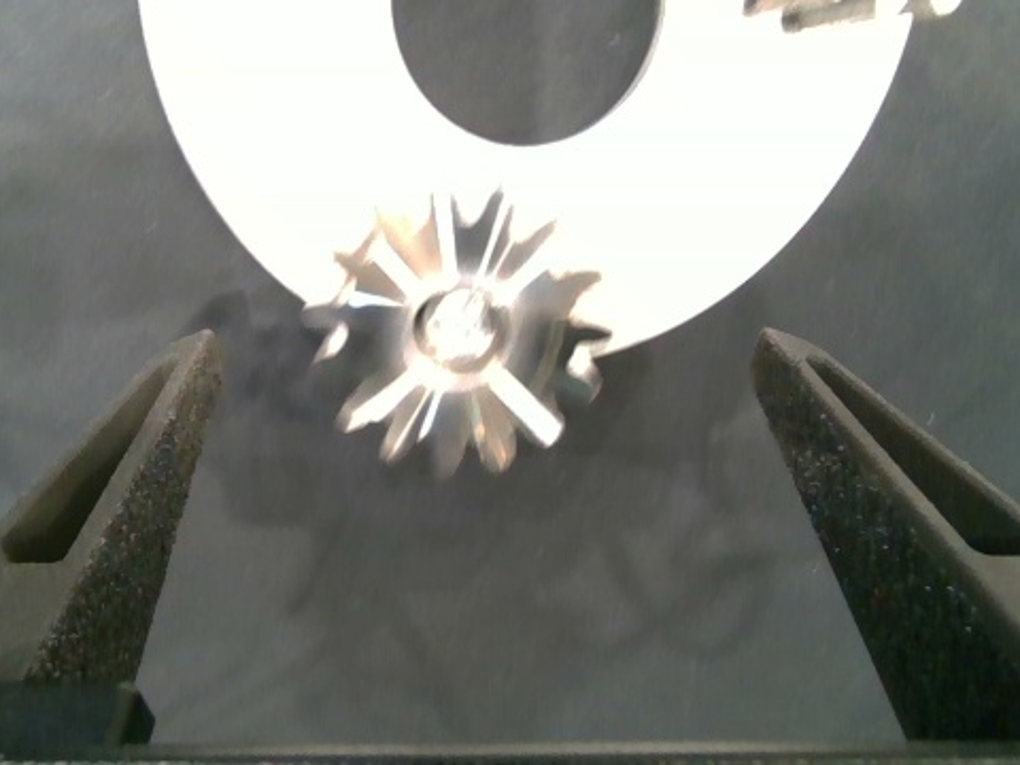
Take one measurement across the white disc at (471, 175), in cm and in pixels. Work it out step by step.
Physical size ≈ 12.3 cm
Edges: (196, 175), (840, 175)
Apparent size = 840 - 196 = 644 px
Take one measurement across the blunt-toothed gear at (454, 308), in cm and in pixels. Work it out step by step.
Physical size ≈ 4.2 cm
Edges: (428, 215), (500, 471)
Apparent size = √((500 - 428)² + (471 - 215)²) = 266 px
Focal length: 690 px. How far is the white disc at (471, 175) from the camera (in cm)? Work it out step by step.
Depth = focal length × physical size / apparent size = 690 × 12.3 / 644 = 13.2 cm
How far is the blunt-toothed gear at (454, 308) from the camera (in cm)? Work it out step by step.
Depth = focal length × physical size / apparent size = 690 × 4.2 / 266 = 10.9 cm
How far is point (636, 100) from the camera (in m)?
0.127
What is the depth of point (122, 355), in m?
0.157
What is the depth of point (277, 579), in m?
0.179
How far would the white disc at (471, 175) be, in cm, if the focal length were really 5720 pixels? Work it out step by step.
Depth = focal length × physical size / apparent size = 5720 × 12.3 / 644 = 109.2 cm
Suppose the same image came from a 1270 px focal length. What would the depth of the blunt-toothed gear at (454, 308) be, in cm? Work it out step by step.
Depth = focal length × physical size / apparent size = 1270 × 4.2 / 266 = 20.1 cm
